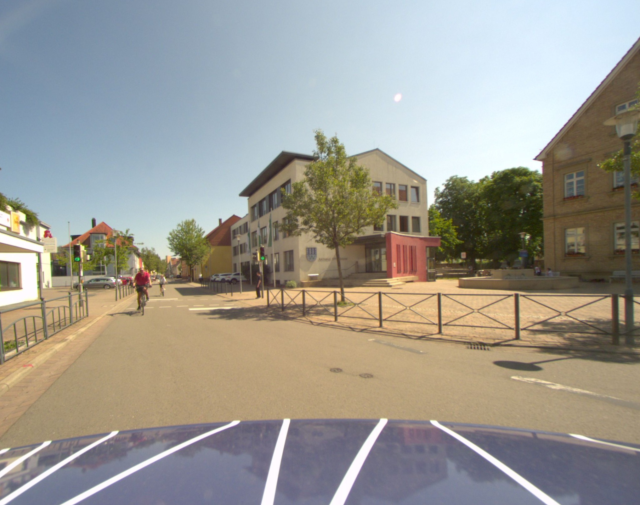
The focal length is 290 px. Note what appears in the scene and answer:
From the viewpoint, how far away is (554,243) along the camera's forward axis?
24.4 meters

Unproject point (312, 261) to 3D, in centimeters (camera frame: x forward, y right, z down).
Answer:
(2566, -84, 89)

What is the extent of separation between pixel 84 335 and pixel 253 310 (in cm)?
661

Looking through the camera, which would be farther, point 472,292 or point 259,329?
point 472,292

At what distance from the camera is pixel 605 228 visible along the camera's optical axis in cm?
2211

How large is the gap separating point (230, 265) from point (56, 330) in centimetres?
5087

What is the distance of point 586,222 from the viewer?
22924 mm

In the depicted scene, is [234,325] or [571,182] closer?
[234,325]

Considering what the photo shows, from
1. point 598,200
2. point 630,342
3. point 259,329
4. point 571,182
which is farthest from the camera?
point 571,182

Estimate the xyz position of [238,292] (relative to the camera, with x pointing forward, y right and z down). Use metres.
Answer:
(23.55, -7.11, 3.39)

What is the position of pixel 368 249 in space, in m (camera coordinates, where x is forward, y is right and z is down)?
(29.09, 4.47, -0.19)

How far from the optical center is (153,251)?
59.9 metres

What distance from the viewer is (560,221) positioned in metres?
24.2

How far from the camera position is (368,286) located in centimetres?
2276

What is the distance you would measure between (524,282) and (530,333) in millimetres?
13131

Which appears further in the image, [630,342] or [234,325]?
[234,325]

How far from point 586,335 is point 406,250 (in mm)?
19862

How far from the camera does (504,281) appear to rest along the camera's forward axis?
18.4m

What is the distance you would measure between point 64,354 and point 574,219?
30258 millimetres

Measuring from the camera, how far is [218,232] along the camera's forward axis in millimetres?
55462

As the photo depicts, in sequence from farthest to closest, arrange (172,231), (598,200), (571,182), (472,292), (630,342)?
(172,231)
(571,182)
(598,200)
(472,292)
(630,342)

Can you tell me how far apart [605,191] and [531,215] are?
1555 cm

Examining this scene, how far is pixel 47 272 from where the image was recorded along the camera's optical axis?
37.0 meters
